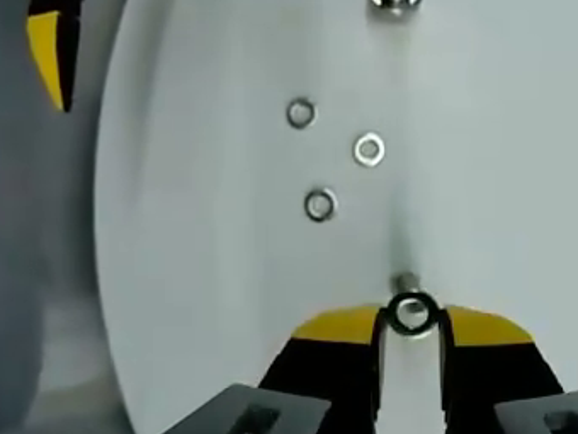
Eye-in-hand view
Quick one: depth of the small washer at (415, 315)? Round it. Don't use digits.
thirteen centimetres

From pixel (238, 11), how far is the small washer at (415, 315)? Round it. Don't use digits.
twenty-three centimetres

Depth to the washers at (371, 148), please. Round it. Don't use digits.
twenty centimetres

So how far is the washers at (371, 148) from pixel (247, 240)? Round it. Don't use digits.
nine centimetres

What is the true 3D distance from pixel (143, 68) to pixel (429, 322)? Round it. Don't use digits.
twenty-five centimetres

